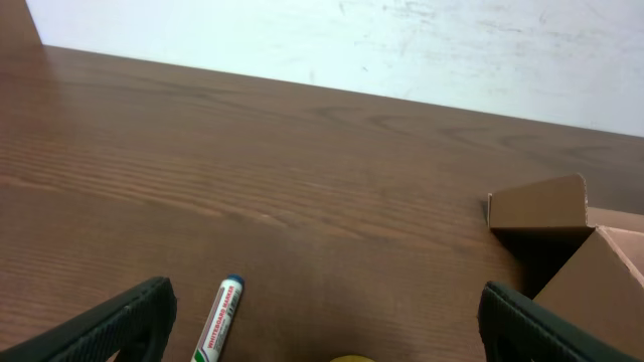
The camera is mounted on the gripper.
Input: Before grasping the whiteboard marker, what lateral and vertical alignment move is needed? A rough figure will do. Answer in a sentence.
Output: That's 7 cm left and 11 cm down.
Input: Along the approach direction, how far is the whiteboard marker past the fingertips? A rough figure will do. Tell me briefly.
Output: Looks like 9 cm.
